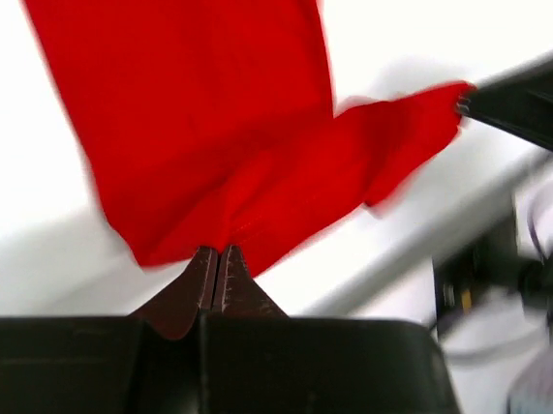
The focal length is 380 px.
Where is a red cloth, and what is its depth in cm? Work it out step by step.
Position in the image: (192, 76)
Edges: (73, 124), (457, 124)
Apparent span = 457 - 73 = 384 px
Real span ≈ 24.3 cm
Depth = focal length · real span / apparent span = 380 · 24.3 / 384 = 24.0 cm
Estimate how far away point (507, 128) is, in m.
0.23
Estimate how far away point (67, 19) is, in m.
0.20
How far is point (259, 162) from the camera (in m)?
0.27
